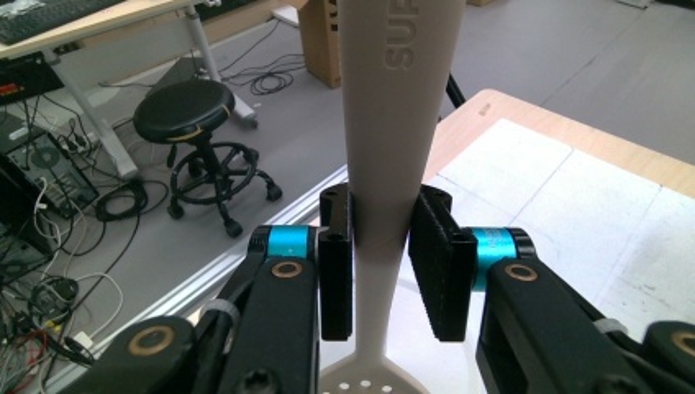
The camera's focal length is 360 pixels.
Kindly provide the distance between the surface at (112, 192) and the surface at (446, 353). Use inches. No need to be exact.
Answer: 60 in
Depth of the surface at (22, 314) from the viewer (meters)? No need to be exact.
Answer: 1.06 m
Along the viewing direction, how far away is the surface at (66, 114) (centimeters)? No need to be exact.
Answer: 182 cm
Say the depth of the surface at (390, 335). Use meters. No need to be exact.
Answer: 0.38 m
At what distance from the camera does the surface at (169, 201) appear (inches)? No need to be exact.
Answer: 56 in
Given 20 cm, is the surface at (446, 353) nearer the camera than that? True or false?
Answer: false
